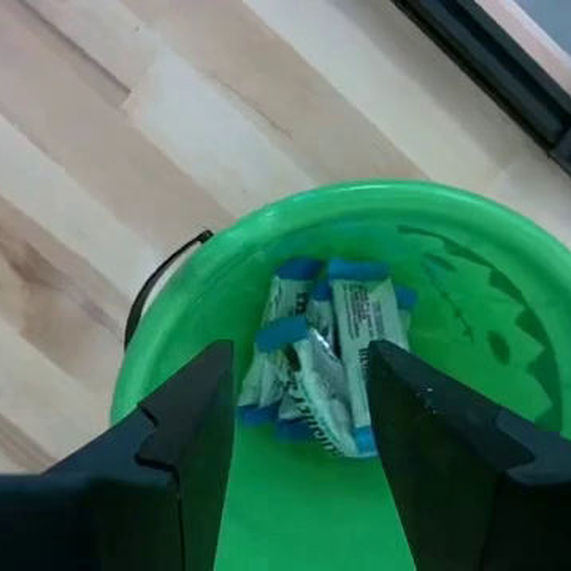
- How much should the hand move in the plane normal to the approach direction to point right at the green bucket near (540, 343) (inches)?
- right: 3.5 in; down: 1.2 in
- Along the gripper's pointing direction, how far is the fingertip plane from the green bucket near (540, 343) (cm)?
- 7.2 cm
